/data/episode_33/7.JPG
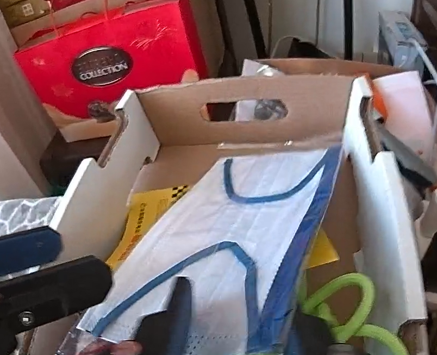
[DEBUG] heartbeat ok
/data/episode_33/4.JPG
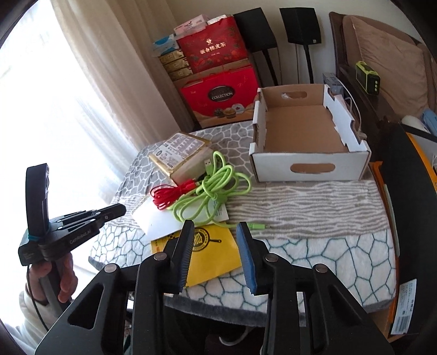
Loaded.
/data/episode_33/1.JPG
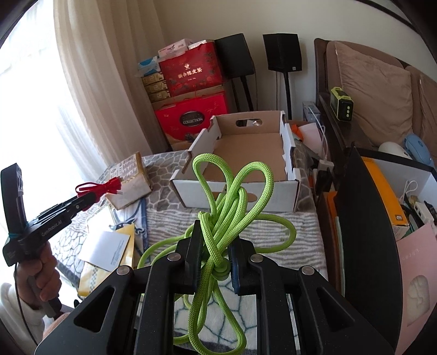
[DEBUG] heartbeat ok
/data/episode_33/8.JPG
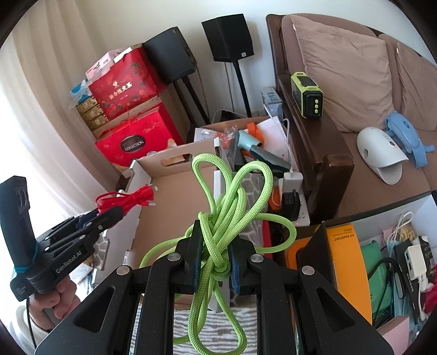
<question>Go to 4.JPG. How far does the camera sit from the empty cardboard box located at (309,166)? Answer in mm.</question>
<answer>211</answer>
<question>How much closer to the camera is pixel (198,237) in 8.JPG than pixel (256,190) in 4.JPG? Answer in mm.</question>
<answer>169</answer>
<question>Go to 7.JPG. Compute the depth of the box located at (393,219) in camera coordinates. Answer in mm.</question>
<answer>135</answer>
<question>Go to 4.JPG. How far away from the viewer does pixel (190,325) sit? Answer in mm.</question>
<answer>161</answer>
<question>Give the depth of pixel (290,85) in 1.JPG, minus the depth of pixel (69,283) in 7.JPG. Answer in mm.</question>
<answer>746</answer>
